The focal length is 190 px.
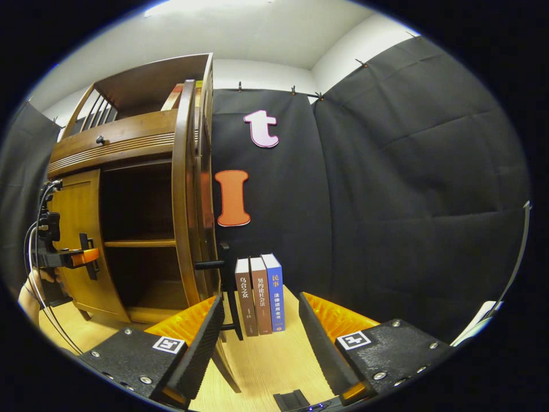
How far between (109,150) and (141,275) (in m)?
0.693

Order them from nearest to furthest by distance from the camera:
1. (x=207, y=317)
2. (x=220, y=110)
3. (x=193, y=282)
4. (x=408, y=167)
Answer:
(x=207, y=317) → (x=193, y=282) → (x=408, y=167) → (x=220, y=110)

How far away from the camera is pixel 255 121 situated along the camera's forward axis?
1041 millimetres

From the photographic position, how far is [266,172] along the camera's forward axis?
102.4 cm

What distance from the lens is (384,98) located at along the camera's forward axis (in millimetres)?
638

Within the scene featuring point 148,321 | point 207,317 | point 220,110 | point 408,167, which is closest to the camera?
point 207,317

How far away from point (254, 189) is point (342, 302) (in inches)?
37.12

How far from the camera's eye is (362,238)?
86.5 centimetres

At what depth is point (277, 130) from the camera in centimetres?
107.3

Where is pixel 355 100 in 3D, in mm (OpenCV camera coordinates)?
(491, -684, 818)

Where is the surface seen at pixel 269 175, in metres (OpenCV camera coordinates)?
(-0.029, -0.196, 1.024)

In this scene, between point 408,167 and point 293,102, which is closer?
point 408,167

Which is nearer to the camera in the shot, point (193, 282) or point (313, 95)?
point (193, 282)

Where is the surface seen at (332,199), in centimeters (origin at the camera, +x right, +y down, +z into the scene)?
(35.3, -4.6, 107.3)

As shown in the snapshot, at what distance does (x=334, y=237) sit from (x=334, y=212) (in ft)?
0.550

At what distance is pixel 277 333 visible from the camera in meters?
0.466

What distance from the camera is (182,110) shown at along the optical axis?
12.8cm

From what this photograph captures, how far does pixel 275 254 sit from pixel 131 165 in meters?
0.854

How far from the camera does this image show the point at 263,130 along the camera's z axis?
104.5 cm

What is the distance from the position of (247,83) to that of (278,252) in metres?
1.413

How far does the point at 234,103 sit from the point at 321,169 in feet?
2.481

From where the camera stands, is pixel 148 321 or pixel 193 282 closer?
pixel 193 282

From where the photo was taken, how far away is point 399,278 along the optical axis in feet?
2.051
